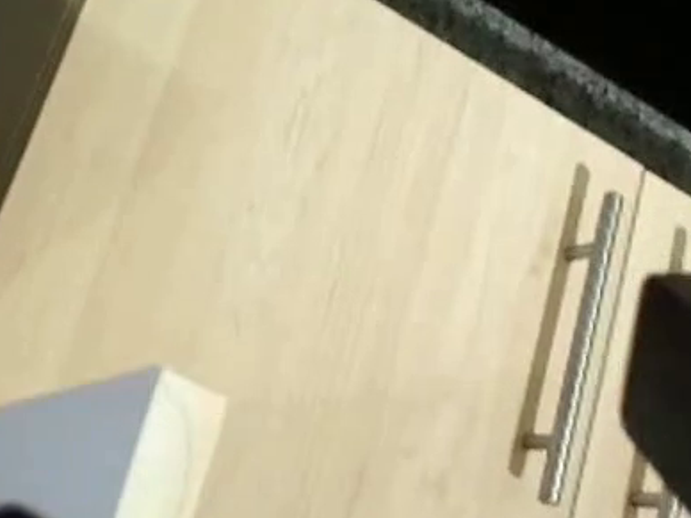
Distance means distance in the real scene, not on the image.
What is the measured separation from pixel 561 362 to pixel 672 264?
0.123 metres

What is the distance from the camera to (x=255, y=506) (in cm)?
71.6

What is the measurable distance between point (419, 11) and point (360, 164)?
50.5 cm

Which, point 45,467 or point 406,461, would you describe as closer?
point 45,467

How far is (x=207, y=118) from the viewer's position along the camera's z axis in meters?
0.740

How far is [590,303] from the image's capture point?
869mm

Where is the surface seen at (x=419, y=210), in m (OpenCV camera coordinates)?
(0.042, -0.029, 0.817)

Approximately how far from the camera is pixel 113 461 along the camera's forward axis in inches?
11.40

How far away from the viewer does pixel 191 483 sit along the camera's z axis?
0.938ft

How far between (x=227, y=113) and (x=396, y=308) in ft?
0.502

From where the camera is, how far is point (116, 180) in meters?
0.699

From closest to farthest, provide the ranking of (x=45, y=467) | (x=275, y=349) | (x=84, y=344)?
(x=45, y=467), (x=84, y=344), (x=275, y=349)

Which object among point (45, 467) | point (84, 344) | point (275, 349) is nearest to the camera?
point (45, 467)

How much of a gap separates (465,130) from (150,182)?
229 mm

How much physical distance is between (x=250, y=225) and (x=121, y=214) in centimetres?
8.0

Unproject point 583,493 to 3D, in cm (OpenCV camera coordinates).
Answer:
(13.7, 14.1, 84.7)

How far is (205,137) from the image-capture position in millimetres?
737

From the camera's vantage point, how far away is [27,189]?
0.667 meters

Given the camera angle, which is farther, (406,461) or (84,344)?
(406,461)

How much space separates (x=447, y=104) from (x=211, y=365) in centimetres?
24.4

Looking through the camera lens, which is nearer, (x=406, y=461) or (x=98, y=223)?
(x=98, y=223)

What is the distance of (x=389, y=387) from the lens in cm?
77.9

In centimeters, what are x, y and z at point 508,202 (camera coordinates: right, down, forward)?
(9.7, -3.6, 86.0)
